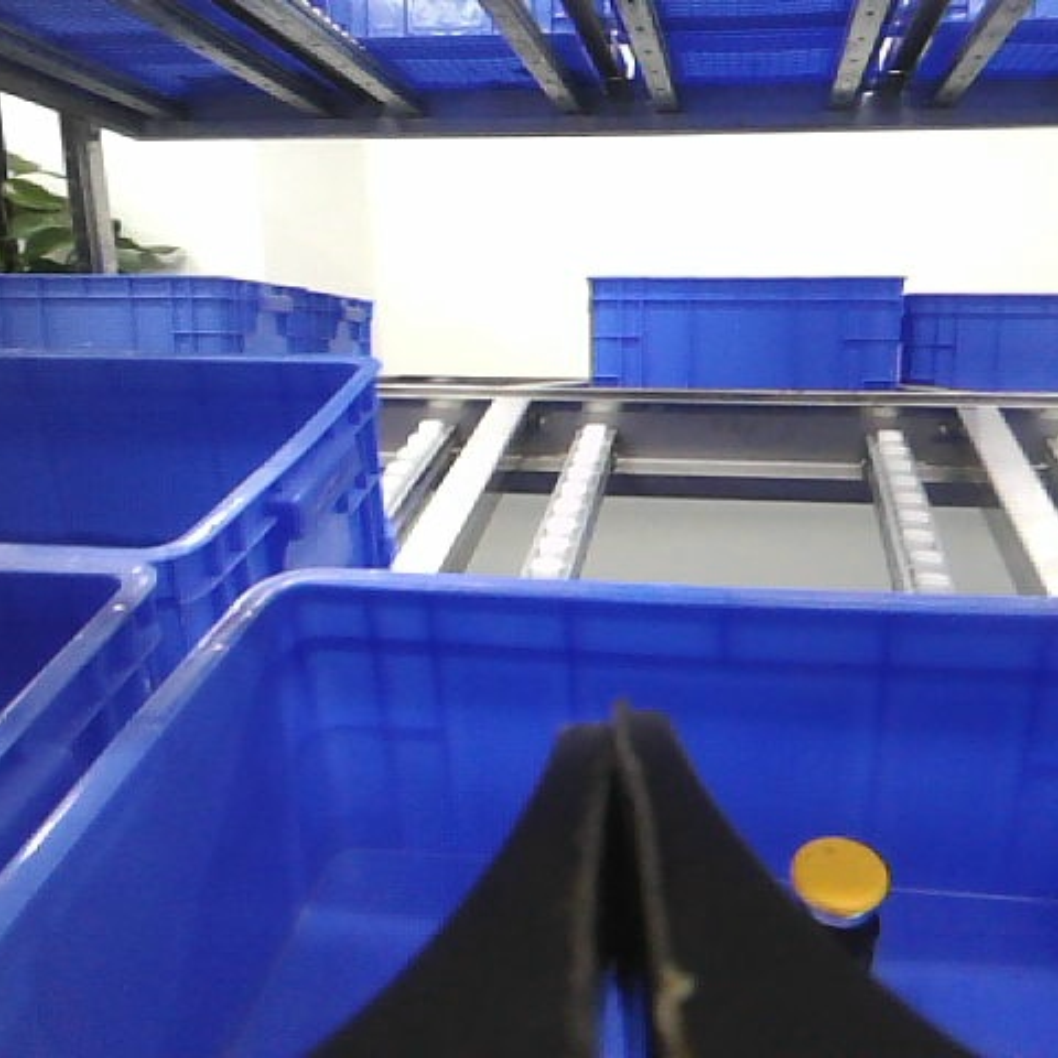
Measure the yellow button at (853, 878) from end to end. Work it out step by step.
True span: about 3.8 cm
Edges: (792, 878), (889, 878)
Span in the image = 889 - 792 = 97 px
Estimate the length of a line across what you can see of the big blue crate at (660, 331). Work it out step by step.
True span: about 42.0 cm
Edges: (594, 333), (898, 333)
Span in the image = 898 - 594 = 304 px
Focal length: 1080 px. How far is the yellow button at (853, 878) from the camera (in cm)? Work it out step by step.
Depth = focal length * true span / span in the image = 1080 * 3.8 / 97 = 42.3 cm
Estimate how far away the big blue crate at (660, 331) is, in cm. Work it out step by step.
Depth = focal length * true span / span in the image = 1080 * 42.0 / 304 = 149.2 cm
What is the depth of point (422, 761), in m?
0.531
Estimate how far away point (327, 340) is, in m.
1.875
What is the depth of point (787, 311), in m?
1.499
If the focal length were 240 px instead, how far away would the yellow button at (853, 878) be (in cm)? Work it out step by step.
Depth = focal length * true span / span in the image = 240 * 3.8 / 97 = 9.4 cm
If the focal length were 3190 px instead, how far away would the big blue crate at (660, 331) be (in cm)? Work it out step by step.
Depth = focal length * true span / span in the image = 3190 * 42.0 / 304 = 440.7 cm
